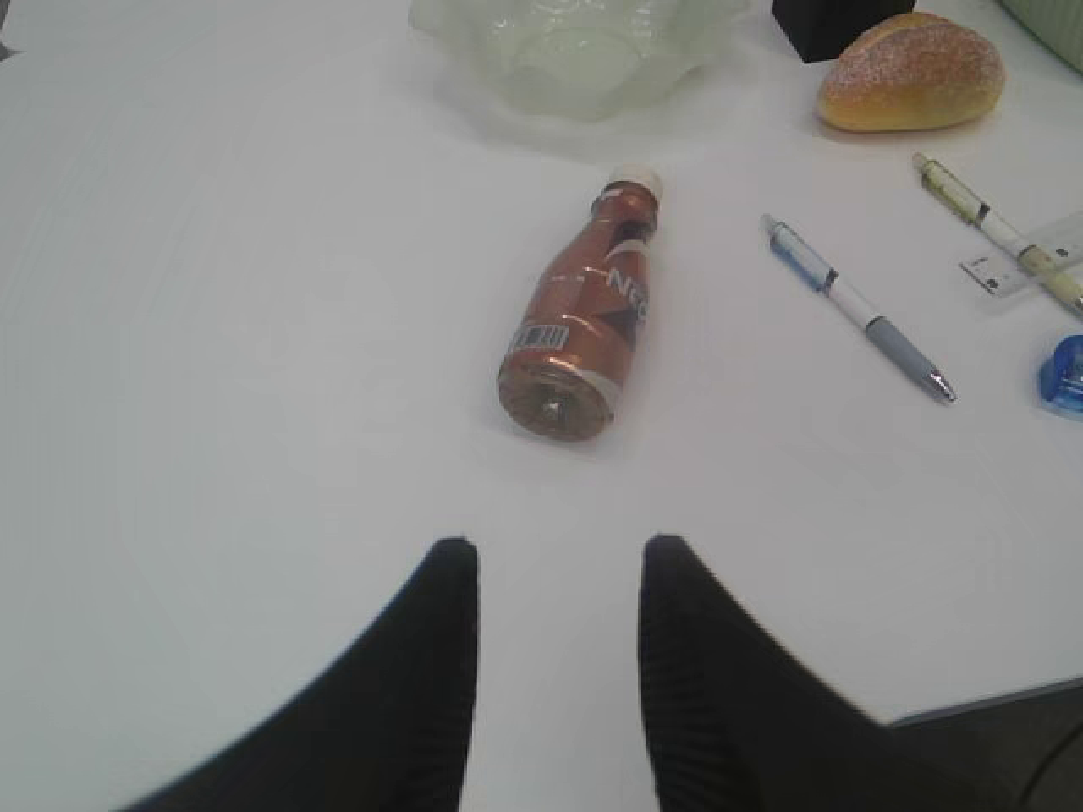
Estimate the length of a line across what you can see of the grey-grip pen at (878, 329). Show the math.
Real size ≈ 15.1 cm
Opposite edges: (761, 220), (954, 401)
Size in pixels = √((954 − 761)² + (401 − 220)²) = 265 px
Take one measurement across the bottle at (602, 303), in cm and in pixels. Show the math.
Real size ≈ 5.4 cm
Opposite edges: (539, 283), (645, 318)
Size in pixels = √((645 − 539)² + (318 − 283)²) = 112 px
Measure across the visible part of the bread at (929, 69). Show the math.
Real size ≈ 10.0 cm
Opposite edges: (830, 74), (1002, 67)
Size in pixels = √((1002 − 830)² + (74 − 67)²) = 172 px
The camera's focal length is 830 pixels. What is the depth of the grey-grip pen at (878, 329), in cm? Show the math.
Depth = focal length × real size / size in pixels = 830 × 15.1 / 265 = 47.3 cm
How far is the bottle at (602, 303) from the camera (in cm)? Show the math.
Depth = focal length × real size / size in pixels = 830 × 5.4 / 112 = 40.0 cm
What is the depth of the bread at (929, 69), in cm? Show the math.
Depth = focal length × real size / size in pixels = 830 × 10.0 / 172 = 48.3 cm
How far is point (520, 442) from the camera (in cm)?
40.6
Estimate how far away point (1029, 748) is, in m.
0.32
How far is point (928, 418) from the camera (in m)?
0.41
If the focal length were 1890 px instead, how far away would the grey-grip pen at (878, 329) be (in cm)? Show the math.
Depth = focal length × real size / size in pixels = 1890 × 15.1 / 265 = 107.7 cm
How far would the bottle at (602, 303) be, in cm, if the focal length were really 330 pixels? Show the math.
Depth = focal length × real size / size in pixels = 330 × 5.4 / 112 = 15.9 cm
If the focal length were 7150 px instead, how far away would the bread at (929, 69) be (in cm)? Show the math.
Depth = focal length × real size / size in pixels = 7150 × 10.0 / 172 = 415.7 cm
